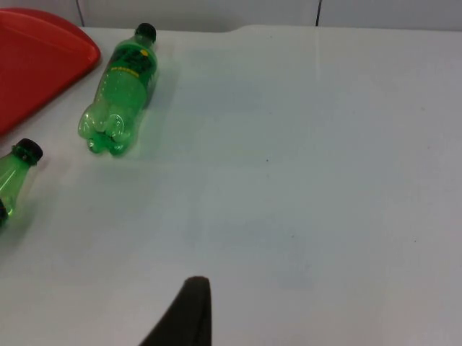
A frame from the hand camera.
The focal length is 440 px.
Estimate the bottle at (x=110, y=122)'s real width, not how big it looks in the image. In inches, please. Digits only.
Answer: 2.3
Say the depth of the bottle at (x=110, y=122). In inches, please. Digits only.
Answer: 19.9
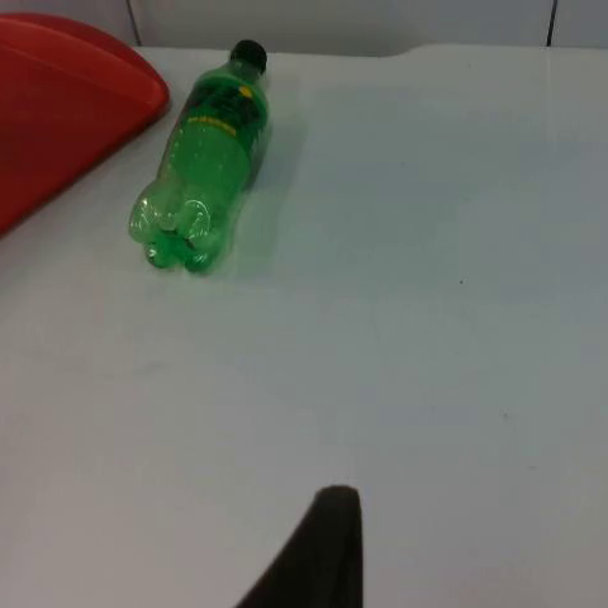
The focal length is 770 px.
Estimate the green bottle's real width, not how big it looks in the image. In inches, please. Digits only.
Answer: 2.4
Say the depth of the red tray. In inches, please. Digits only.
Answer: 26.3
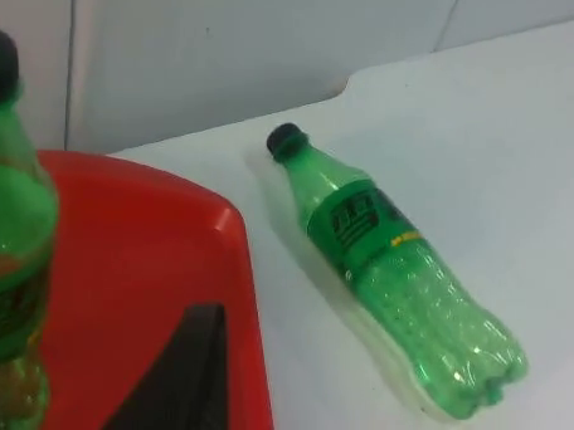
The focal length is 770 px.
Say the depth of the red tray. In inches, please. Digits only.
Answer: 20.4
